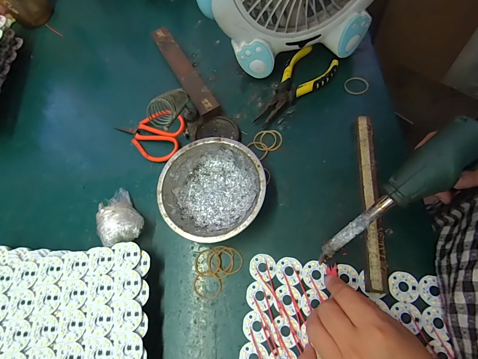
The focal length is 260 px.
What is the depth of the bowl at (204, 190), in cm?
31.7
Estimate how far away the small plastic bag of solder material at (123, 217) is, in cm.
32.4
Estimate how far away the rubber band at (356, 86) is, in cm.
38.1
